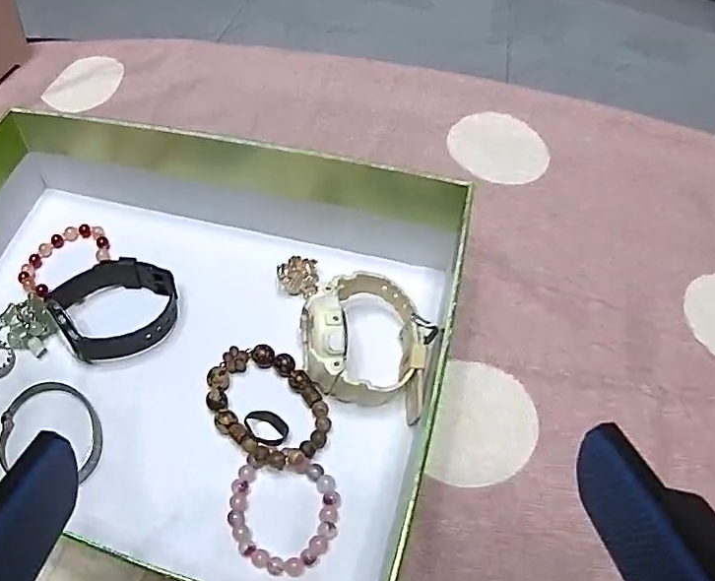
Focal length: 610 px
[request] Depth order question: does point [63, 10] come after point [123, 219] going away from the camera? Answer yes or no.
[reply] Yes.
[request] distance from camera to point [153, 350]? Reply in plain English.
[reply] Somewhere near 310 mm.
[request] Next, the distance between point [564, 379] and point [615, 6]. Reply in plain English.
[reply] Best guess: 1450 mm.
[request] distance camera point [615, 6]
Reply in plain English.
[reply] It's roughly 1378 mm from the lens.
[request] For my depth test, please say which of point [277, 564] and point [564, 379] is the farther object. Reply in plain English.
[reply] Point [564, 379] is farther.
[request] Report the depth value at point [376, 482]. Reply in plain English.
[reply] I'd estimate 276 mm.
